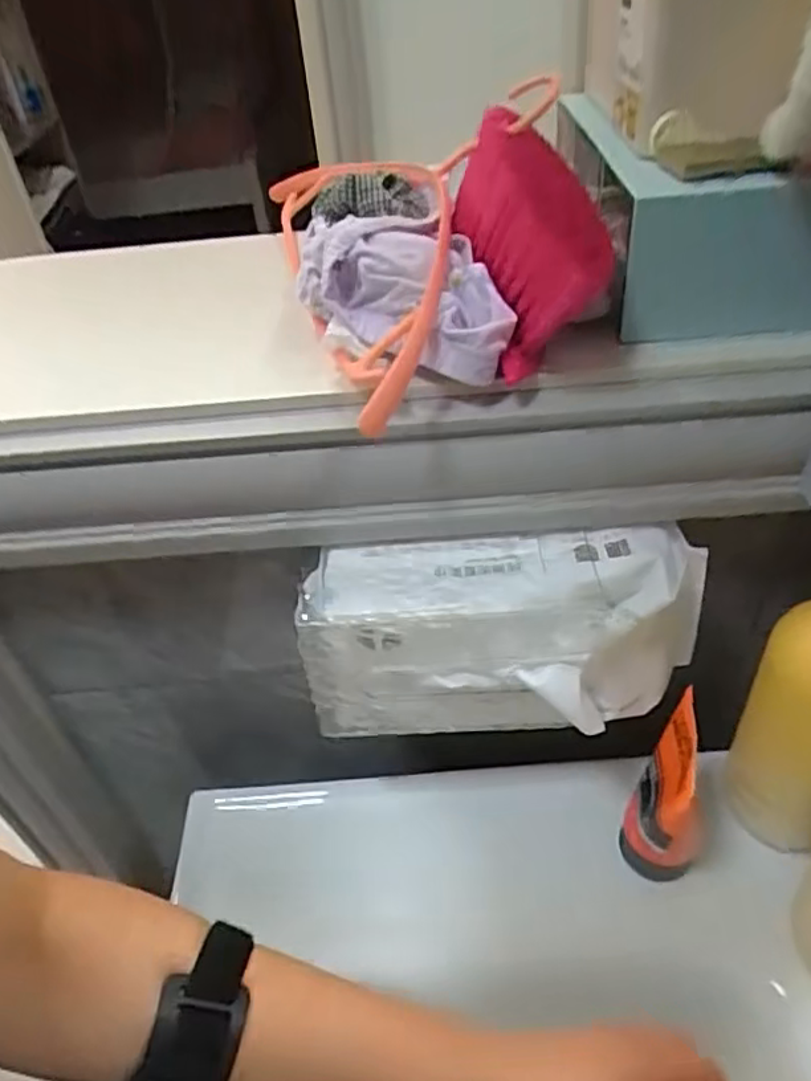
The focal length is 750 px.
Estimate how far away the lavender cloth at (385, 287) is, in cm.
41.0
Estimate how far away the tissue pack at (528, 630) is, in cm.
45.1
